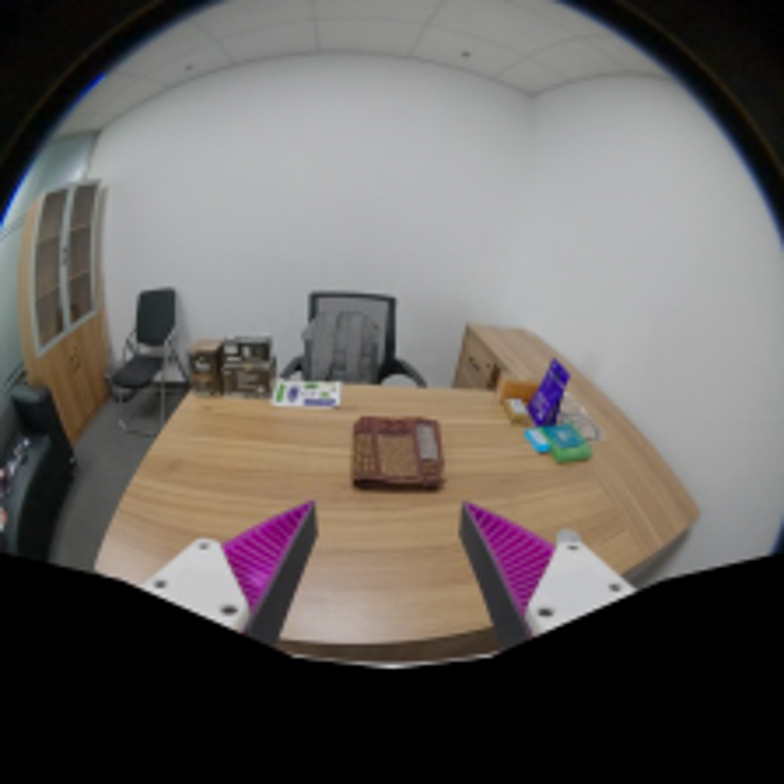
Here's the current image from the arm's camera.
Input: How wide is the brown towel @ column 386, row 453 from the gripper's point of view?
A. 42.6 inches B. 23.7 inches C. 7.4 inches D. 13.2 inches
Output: C
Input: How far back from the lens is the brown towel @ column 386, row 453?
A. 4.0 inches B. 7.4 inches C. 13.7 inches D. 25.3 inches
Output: D
